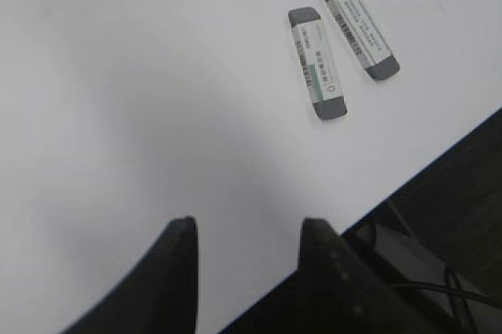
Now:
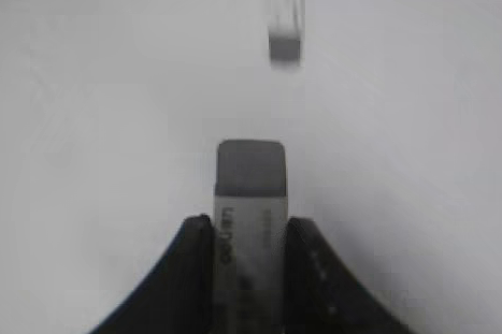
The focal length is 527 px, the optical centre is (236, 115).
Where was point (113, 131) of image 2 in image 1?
out of view
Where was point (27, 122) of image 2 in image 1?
out of view
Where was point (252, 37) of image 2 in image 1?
out of view
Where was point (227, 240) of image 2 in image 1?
moved
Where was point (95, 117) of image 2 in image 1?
out of view
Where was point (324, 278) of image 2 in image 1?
on the gripper
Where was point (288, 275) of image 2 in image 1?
on the gripper
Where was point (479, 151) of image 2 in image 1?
out of view
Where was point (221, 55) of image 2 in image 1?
out of view
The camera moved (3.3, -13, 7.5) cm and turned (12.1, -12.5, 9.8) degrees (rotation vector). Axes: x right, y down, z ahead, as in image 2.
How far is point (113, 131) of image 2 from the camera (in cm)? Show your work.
Same point in image 1: out of view, so can't triangulate
Depth: about 25.6 cm
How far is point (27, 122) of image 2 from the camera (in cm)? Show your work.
Same point in image 1: out of view, so can't triangulate
Depth: about 26.0 cm
